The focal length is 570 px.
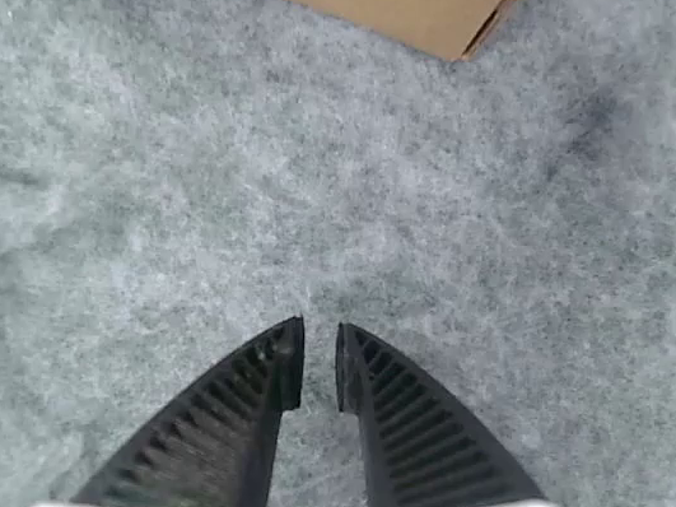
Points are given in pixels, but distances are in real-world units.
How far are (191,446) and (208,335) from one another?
50 mm

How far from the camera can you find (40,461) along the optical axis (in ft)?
0.435

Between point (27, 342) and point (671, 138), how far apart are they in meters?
0.171

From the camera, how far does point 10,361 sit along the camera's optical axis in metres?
0.136

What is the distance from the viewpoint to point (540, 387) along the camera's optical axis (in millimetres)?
146

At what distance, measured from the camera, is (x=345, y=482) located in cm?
14.1

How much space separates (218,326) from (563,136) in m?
0.102

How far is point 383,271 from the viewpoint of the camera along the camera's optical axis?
14.5 centimetres

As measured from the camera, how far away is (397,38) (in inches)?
5.82

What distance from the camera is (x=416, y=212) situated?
0.147m

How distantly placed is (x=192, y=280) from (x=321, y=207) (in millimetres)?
36

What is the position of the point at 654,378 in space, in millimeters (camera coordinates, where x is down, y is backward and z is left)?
(33, -148, -83)

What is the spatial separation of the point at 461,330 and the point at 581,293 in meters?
0.034

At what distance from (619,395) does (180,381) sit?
0.111 metres

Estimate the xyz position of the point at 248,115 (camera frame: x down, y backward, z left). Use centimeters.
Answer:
(-3.5, -14.5, 2.2)

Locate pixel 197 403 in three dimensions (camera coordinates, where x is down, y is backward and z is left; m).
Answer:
(0.026, -0.103, 0.025)

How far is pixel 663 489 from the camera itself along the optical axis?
0.146 meters

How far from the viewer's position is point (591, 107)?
5.96 inches
